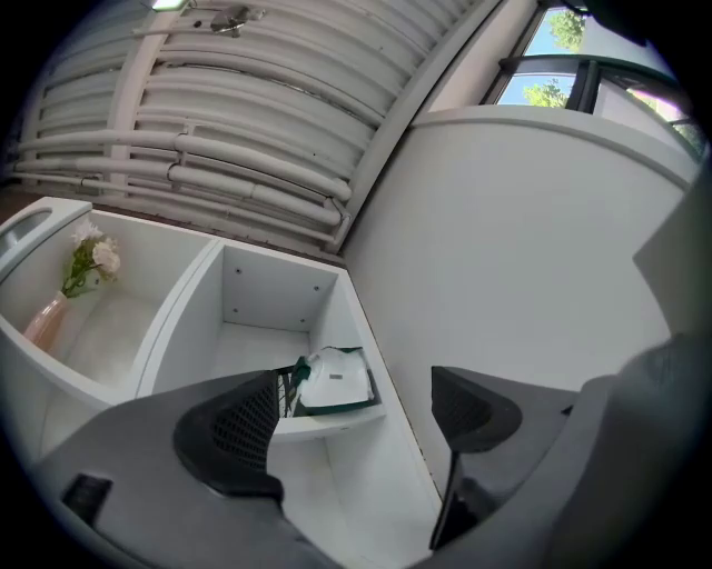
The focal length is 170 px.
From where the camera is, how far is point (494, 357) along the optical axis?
369 millimetres

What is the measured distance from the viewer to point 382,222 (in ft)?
3.283

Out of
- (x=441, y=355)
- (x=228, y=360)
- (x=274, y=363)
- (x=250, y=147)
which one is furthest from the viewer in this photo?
(x=250, y=147)

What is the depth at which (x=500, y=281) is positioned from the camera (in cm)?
40.1

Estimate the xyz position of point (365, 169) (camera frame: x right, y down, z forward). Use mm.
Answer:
(60, -833, 1077)

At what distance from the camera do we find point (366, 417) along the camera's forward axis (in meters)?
0.205

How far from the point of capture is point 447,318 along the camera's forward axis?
1.734 ft

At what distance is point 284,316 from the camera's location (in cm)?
49.5

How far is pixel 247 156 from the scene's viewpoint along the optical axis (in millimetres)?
652

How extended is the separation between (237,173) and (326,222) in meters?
0.784

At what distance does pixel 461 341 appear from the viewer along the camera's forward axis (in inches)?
18.42

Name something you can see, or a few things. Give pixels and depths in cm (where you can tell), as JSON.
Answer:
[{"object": "slim pinkish vase", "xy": [46, 321]}, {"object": "ribbed white metal ceiling", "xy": [234, 79]}, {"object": "window", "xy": [556, 69]}, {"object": "shelf", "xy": [257, 297], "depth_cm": 42.0}]

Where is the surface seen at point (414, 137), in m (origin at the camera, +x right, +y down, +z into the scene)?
(0.378, -0.976, 0.869)

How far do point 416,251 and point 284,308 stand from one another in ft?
1.907

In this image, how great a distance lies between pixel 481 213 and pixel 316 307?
2.081ft

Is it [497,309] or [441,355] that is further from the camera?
[441,355]

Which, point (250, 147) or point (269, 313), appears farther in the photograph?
point (250, 147)

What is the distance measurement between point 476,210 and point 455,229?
0.103m
